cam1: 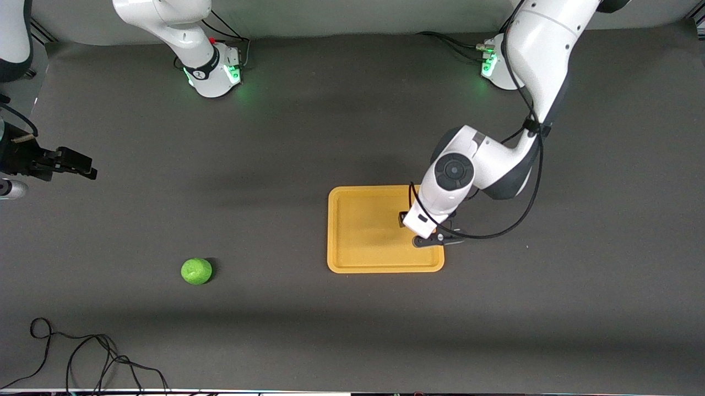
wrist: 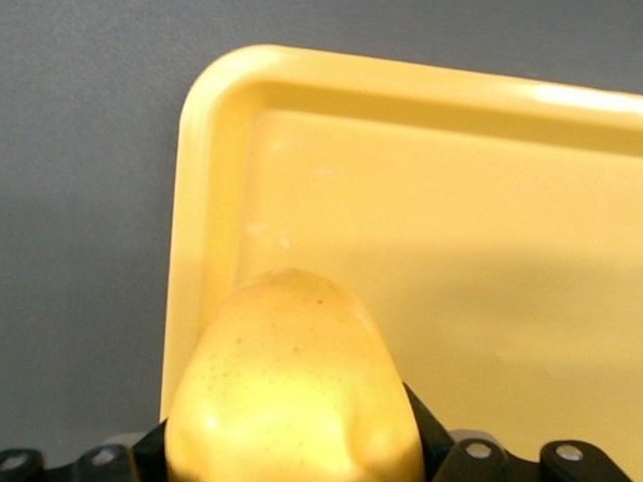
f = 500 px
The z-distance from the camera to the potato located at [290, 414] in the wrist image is 0.107 m.
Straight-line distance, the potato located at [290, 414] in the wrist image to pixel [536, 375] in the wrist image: 0.198 m.
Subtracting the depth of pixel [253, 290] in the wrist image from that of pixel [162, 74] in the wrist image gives 0.097 m.
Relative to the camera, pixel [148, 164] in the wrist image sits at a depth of 0.244 m.
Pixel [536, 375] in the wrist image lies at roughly 0.260 m from the camera.
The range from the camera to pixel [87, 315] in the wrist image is 0.259 m.
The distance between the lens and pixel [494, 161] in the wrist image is 0.241 m.
